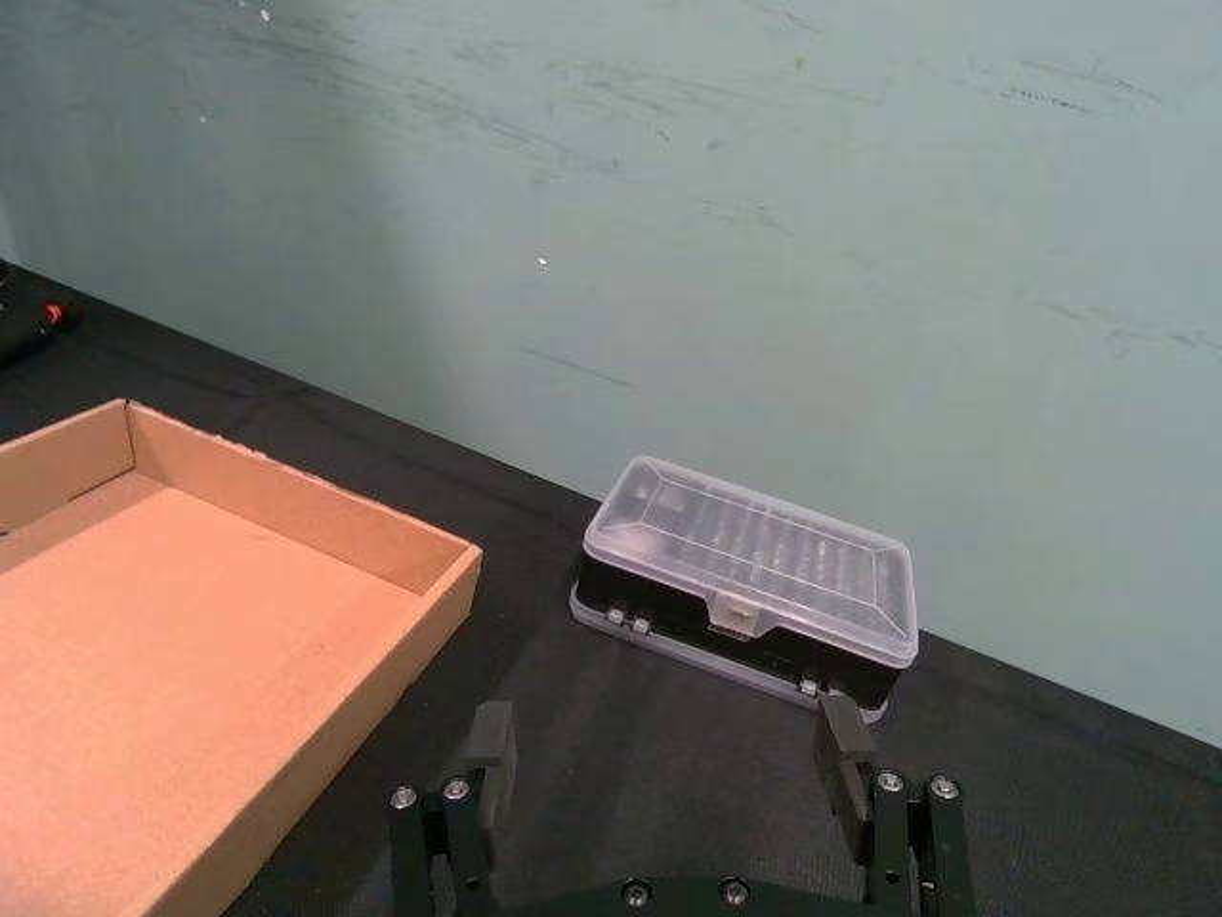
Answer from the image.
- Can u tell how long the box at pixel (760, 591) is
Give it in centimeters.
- Estimated 15.3 centimeters.
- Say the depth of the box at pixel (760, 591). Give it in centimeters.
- About 33.6 centimeters from the camera.
